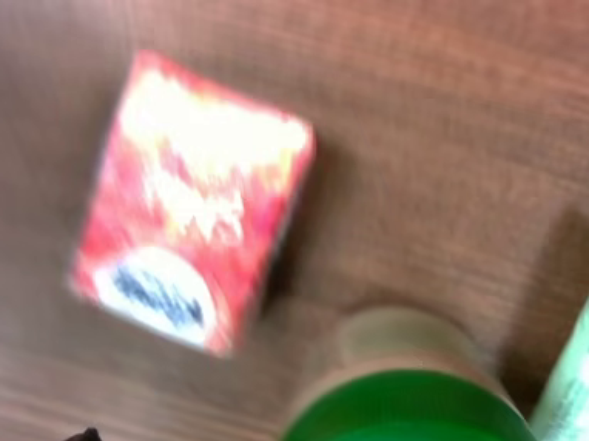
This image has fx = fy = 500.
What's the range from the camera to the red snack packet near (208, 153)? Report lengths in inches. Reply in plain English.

From the viewpoint of this photo, the red snack packet near (208, 153) is 5.5 in away.

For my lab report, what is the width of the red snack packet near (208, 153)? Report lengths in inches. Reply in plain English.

The breadth of the red snack packet near (208, 153) is about 2.2 in.

